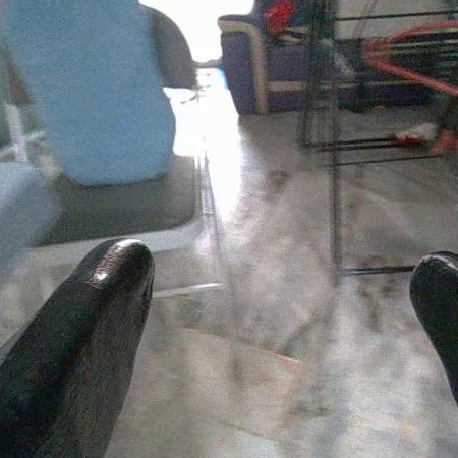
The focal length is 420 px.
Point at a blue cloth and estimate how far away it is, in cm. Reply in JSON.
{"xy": [106, 122], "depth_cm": 87.3}
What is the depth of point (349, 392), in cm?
94.8
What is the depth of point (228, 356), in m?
1.04
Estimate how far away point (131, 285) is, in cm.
8.5
